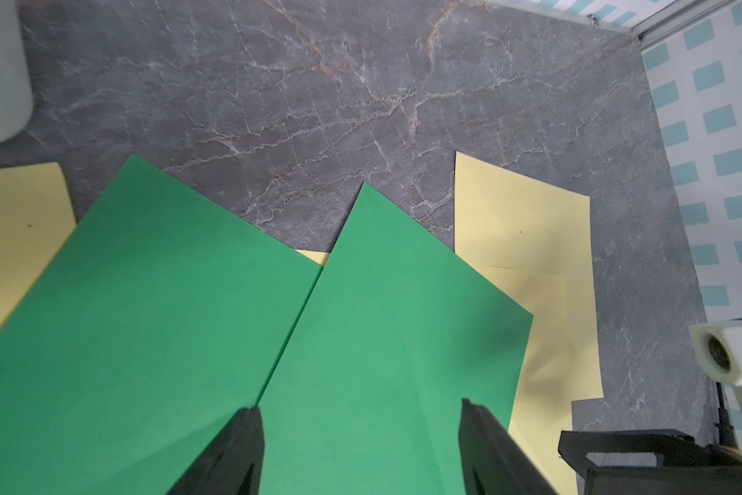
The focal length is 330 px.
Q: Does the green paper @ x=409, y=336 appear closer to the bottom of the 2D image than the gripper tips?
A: No.
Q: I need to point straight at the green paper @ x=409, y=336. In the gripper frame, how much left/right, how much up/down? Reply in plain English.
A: It's 0.037 m to the right and 0.070 m down in the gripper's frame.
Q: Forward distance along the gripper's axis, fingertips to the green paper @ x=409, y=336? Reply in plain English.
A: 0.116 m or so.
